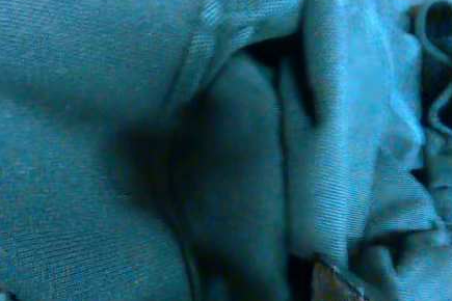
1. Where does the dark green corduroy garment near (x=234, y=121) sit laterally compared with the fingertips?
1.7 centimetres right to line up with the dark green corduroy garment near (x=234, y=121).
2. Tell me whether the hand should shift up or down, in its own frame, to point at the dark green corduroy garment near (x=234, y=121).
In the tool frame, the vertical direction toward the dark green corduroy garment near (x=234, y=121) is up.
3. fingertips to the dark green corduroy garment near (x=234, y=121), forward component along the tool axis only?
The dark green corduroy garment near (x=234, y=121) is 2.8 centimetres ahead.
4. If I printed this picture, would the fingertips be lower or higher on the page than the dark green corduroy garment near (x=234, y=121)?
The fingertips are lower in the picture.
